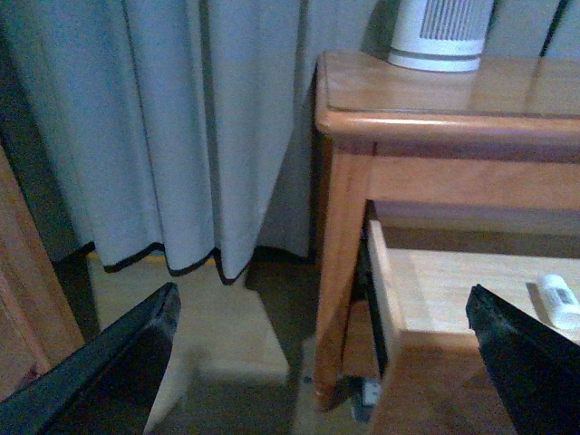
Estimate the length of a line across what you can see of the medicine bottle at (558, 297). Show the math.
Actual span: about 5.0 cm
Opposite edges: (548, 274), (572, 328)
Span in pixels = sqrt((572 - 548)^2 + (328 - 274)^2) = 59 px
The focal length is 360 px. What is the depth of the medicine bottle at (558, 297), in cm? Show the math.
Distance = focal length * actual span / span in pixels = 360 * 5.0 / 59 = 30.5 cm
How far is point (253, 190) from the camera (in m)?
0.744
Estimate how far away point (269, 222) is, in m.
0.821
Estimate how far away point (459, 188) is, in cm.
34.4
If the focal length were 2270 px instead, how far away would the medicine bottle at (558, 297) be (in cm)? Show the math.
Distance = focal length * actual span / span in pixels = 2270 * 5.0 / 59 = 192.4 cm
